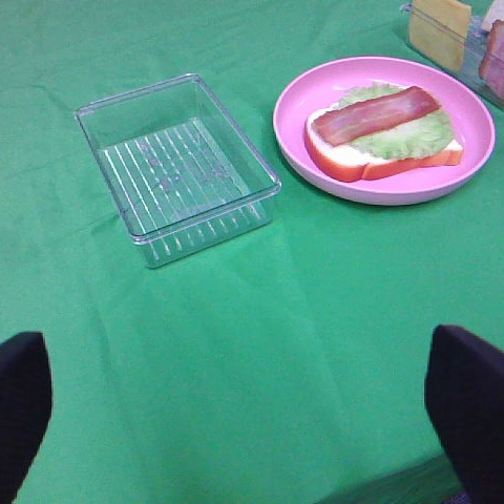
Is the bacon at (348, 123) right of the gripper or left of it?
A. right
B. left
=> A
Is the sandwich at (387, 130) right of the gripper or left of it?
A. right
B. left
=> A
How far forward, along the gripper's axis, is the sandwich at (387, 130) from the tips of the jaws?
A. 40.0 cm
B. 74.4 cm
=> A
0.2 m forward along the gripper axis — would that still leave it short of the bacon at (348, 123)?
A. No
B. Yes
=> B
